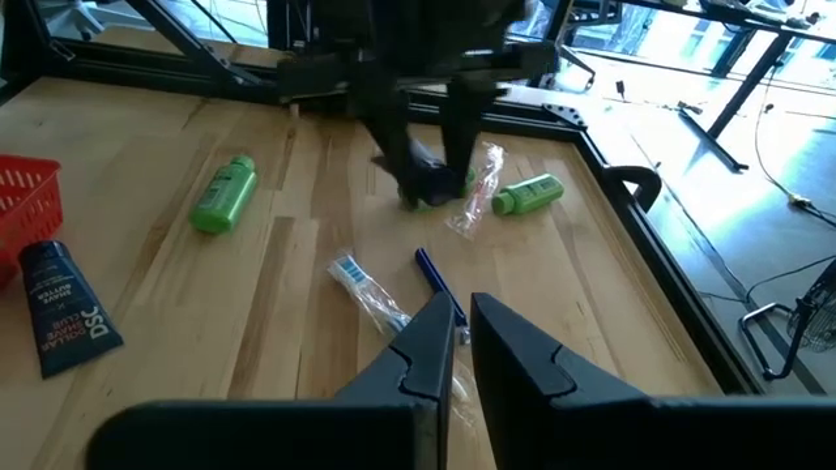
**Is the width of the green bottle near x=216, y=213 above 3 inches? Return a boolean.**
false

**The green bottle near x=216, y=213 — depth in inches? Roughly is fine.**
15

